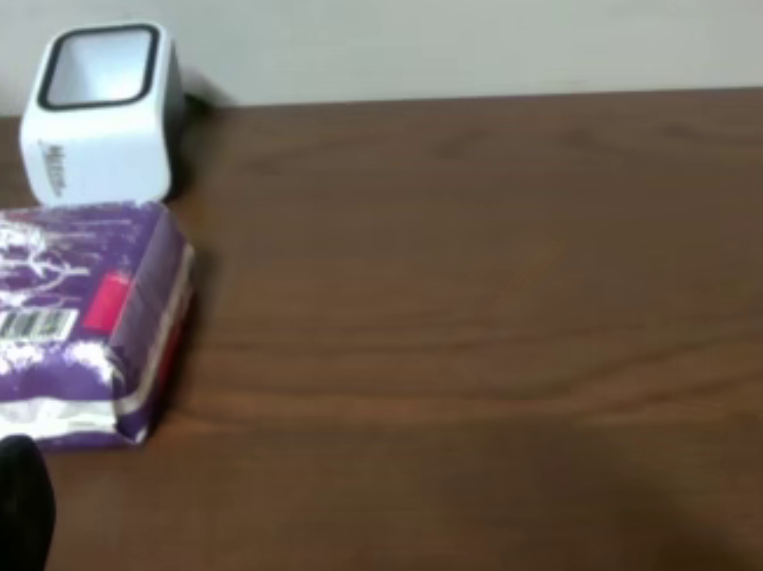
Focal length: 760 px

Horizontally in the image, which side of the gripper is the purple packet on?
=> left
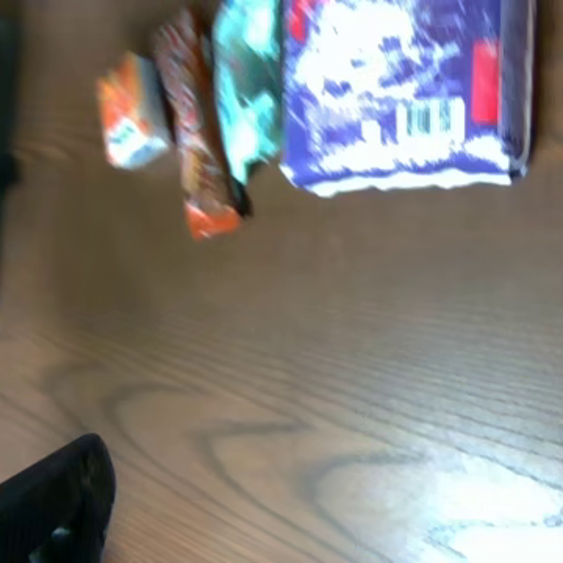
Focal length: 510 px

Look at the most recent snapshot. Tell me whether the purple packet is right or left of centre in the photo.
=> right
